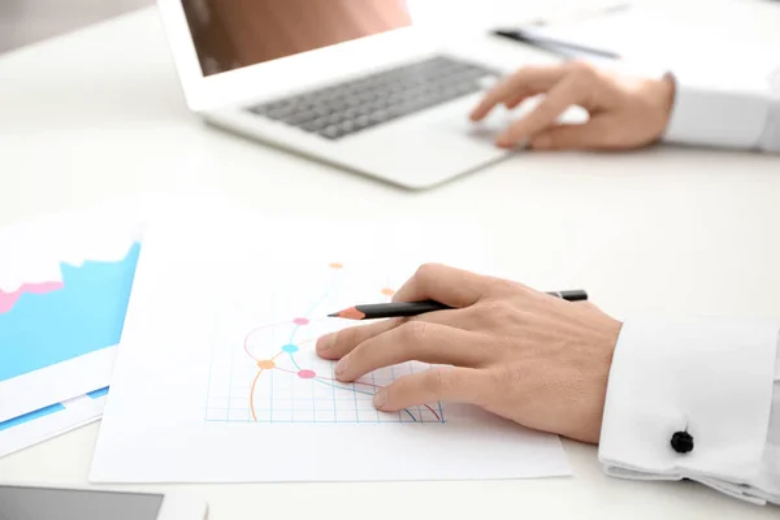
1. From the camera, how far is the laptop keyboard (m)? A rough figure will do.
Roughly 1.4 m
